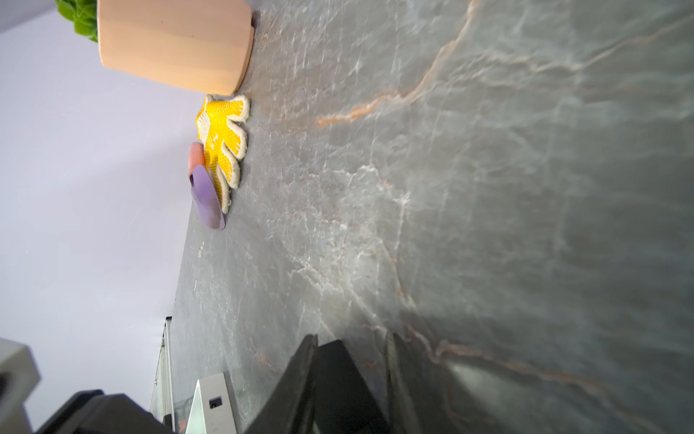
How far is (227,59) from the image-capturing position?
0.272 m

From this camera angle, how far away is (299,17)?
19.5 centimetres

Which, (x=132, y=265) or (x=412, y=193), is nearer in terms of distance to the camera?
(x=412, y=193)

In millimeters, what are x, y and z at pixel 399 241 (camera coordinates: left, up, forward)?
(-20, -13, 100)

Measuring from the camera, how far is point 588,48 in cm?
6.2

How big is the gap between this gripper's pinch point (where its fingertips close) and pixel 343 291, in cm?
3.1

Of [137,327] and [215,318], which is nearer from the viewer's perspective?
[215,318]

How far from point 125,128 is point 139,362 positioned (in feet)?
1.761

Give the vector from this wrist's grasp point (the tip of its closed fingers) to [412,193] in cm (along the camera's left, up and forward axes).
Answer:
(-2.6, 5.6, 0.4)

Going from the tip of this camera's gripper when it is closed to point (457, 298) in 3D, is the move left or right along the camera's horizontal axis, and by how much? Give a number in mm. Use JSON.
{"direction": "right", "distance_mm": 36}

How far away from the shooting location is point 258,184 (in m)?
0.225

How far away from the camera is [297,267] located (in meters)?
0.159

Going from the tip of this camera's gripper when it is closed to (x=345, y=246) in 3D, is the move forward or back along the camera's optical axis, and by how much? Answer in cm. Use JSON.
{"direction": "forward", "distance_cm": 3.1}

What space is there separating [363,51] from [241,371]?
0.817 ft

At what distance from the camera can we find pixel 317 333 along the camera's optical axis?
0.447 feet

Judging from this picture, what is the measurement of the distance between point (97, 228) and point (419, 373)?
0.632 metres

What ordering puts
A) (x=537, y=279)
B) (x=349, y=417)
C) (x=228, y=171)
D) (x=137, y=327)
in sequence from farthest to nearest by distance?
(x=137, y=327) > (x=228, y=171) > (x=349, y=417) > (x=537, y=279)

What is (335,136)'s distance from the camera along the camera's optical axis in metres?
0.142

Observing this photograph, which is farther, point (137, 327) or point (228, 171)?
point (137, 327)

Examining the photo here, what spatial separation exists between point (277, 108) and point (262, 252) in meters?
0.116

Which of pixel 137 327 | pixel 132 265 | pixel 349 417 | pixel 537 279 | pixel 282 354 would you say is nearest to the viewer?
pixel 537 279

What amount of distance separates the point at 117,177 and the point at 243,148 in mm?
377

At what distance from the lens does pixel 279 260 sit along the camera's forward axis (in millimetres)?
179

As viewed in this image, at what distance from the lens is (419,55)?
10.3 centimetres

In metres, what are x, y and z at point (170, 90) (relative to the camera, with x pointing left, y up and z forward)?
(0.336, 0.206, 0.452)

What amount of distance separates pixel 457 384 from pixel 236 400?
220mm

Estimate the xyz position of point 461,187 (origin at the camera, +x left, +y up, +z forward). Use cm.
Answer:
(-3.8, 0.7, 8.4)
